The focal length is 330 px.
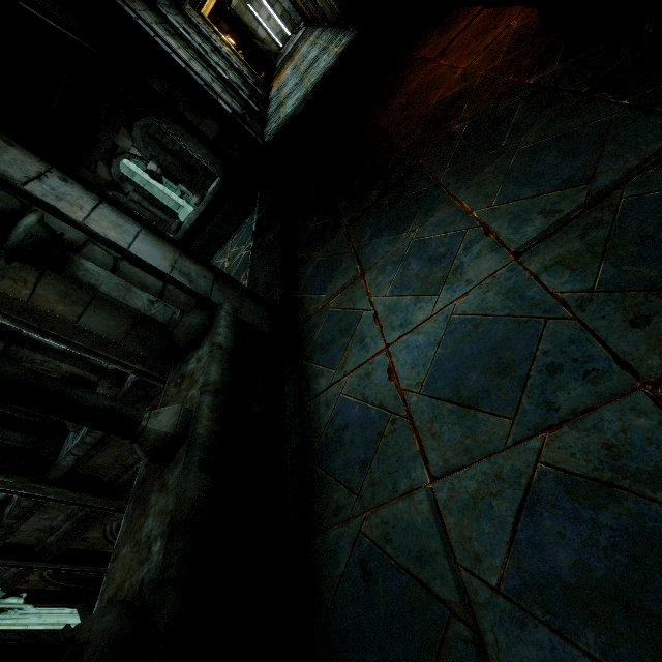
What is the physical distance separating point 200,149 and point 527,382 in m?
7.68

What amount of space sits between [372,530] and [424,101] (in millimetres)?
4520

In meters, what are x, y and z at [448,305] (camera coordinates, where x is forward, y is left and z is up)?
(2.17, -0.77, 0.17)

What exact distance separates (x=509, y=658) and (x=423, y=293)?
6.15 ft

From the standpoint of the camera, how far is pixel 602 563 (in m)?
1.11

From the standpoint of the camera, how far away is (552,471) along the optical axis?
1.32 m

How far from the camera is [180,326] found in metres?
2.53

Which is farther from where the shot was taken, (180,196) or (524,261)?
(180,196)

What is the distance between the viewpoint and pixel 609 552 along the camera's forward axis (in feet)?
3.63

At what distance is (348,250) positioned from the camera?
11.3 feet

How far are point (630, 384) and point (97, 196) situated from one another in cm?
351

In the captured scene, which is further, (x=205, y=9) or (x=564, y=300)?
(x=205, y=9)

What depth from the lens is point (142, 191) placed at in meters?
18.2

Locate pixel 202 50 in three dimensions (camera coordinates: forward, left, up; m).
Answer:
(9.53, 3.71, 8.09)

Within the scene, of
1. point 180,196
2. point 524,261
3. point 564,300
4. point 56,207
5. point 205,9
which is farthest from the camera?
point 180,196

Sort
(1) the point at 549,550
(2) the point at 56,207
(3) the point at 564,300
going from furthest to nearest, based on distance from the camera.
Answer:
(2) the point at 56,207 → (3) the point at 564,300 → (1) the point at 549,550

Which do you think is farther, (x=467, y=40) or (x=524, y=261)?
(x=467, y=40)

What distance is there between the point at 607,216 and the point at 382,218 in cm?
198

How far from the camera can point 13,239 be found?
75.1 inches

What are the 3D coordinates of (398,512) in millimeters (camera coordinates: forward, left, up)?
(1690, -346, -927)

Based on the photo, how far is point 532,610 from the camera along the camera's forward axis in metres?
1.17

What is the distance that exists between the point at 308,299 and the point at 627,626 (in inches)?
119

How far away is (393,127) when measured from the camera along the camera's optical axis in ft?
14.0
